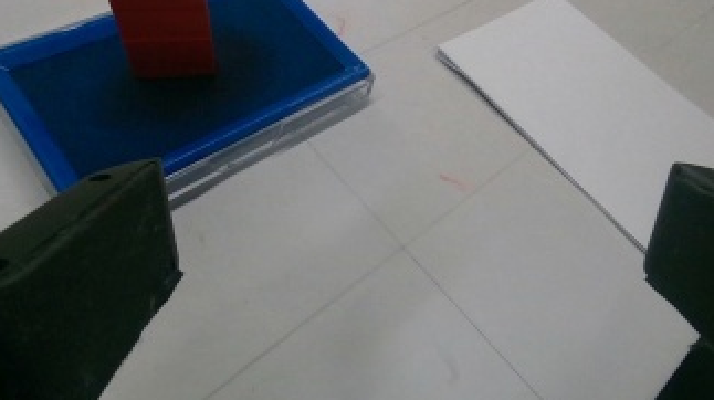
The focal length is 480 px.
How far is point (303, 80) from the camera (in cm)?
20.8
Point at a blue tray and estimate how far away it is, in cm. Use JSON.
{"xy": [275, 93], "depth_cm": 20.2}
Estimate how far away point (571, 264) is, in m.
0.206
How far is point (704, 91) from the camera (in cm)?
27.8
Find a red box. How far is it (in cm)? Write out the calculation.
Pixel: (160, 18)
Edge pixels: (118, 25), (209, 12)
Size in pixels = sqrt((209 - 118)^2 + (25 - 12)^2) = 92 px
Physical size: about 3.3 cm
Distance = focal length * physical size / size in pixels = 480 * 3.3 / 92 = 17.2 cm
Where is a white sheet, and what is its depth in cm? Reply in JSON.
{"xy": [595, 111], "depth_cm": 25.2}
